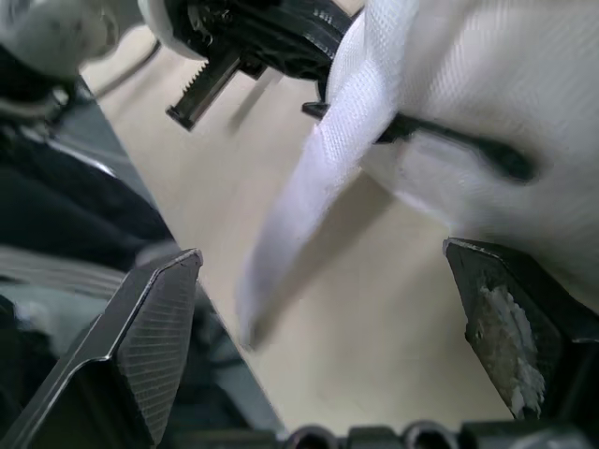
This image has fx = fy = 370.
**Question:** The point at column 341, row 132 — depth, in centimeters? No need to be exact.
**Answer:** 9 cm.

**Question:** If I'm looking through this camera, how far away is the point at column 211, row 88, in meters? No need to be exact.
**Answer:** 0.17 m.

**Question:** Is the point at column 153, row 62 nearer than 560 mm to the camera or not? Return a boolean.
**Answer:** True

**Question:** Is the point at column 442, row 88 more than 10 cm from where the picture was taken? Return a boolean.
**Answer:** False

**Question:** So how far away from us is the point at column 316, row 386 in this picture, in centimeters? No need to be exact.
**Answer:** 13 cm.

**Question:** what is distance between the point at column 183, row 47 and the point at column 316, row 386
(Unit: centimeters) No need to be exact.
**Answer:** 16 cm.

